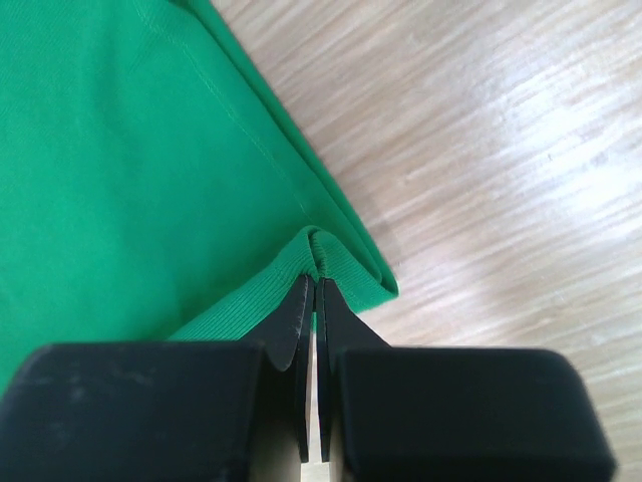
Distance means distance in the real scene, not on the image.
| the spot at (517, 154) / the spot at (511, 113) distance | 18 millimeters |
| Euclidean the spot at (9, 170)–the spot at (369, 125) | 208 millimeters |
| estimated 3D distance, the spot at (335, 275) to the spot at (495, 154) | 89 millimeters |
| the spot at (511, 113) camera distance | 167 millimeters |
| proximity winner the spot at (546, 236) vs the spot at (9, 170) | The spot at (546, 236) |
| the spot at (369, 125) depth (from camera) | 180 millimeters |
